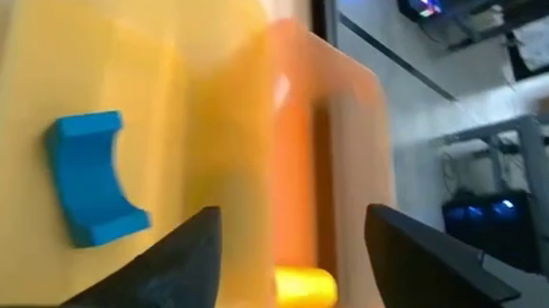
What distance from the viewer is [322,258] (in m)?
0.32

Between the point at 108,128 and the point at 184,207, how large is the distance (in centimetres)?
7.8

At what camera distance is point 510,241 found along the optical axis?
2.36m

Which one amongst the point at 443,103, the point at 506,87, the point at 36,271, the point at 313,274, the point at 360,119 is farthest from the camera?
the point at 506,87

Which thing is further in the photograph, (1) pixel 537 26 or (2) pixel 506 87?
(2) pixel 506 87

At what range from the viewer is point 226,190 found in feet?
0.72

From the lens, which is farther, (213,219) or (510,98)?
(510,98)

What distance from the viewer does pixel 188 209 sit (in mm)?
239

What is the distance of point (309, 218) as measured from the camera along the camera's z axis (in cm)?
32.3

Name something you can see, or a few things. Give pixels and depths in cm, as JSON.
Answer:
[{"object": "blue arch block", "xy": [94, 177], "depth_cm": 19.2}, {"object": "yellow tray", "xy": [105, 102], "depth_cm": 22.1}, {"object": "yellow cylinder", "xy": [305, 287], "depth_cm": 25.9}]

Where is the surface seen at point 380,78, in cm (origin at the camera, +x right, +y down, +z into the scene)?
(63.4, -45.0, 244.3)

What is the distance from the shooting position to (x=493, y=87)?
13.606 feet

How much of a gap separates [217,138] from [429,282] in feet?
0.59

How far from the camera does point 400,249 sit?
8.7 cm

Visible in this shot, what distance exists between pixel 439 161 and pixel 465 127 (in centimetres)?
74.1

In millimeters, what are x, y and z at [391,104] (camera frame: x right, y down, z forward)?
(703, -297, 2456)

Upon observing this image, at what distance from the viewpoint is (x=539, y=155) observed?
2.48 meters

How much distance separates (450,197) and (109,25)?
287.0 cm
